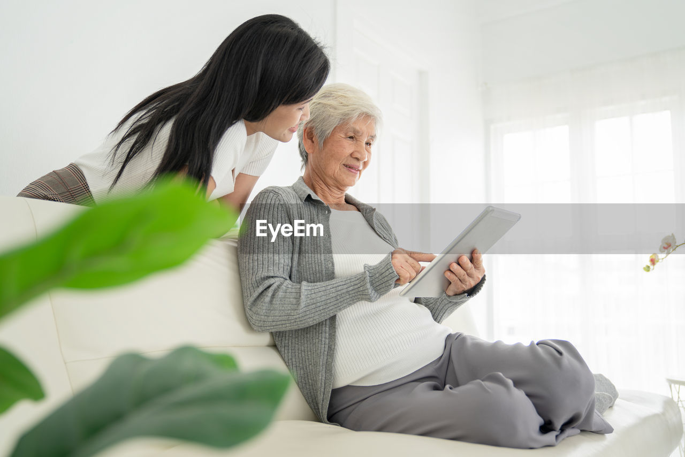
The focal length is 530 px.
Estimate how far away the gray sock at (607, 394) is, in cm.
147.7
